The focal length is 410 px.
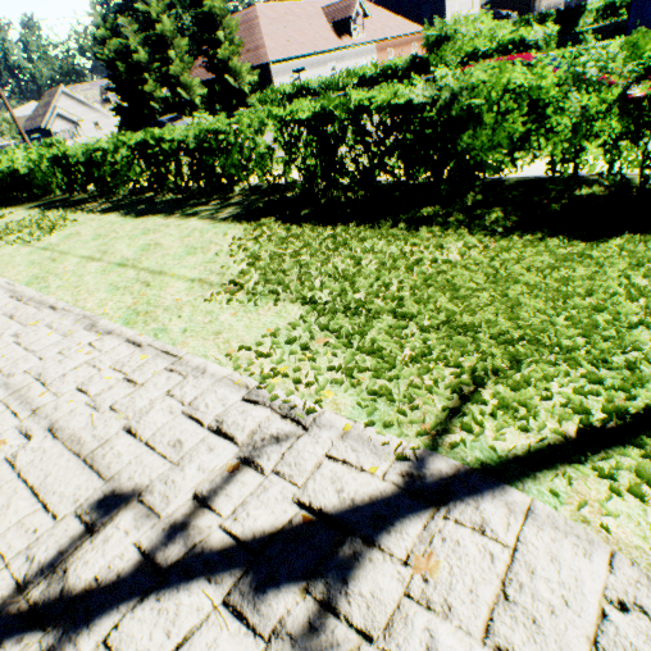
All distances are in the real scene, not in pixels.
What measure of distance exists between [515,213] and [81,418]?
234 inches

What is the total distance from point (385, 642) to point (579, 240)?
15.4 ft

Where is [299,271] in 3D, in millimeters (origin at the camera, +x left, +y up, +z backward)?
(364, 745, -5714)

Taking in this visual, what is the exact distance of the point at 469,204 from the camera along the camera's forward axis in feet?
22.0

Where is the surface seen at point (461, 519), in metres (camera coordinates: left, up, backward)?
(-0.78, -1.11, -2.30)

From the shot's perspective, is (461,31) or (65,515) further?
(461,31)

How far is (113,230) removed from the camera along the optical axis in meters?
10.4

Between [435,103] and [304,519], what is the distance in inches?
246

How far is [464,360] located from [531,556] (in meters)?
1.67

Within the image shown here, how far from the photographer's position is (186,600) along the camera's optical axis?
2.22 meters

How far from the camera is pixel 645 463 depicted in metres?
2.34

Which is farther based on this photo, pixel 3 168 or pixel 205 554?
pixel 3 168

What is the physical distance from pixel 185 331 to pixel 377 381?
2.65 metres

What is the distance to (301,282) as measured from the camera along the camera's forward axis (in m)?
5.37

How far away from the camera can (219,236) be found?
317 inches

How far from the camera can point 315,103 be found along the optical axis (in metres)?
7.81

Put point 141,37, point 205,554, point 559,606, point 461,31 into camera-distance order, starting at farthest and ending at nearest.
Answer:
point 141,37 → point 461,31 → point 205,554 → point 559,606

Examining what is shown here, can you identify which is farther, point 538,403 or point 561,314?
point 561,314

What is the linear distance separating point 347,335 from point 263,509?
196 centimetres

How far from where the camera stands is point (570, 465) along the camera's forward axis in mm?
2457

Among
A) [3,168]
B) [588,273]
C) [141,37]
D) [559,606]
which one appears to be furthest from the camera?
[141,37]

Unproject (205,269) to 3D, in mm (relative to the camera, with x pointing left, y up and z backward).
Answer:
(1926, 885, -6630)

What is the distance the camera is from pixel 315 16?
128ft
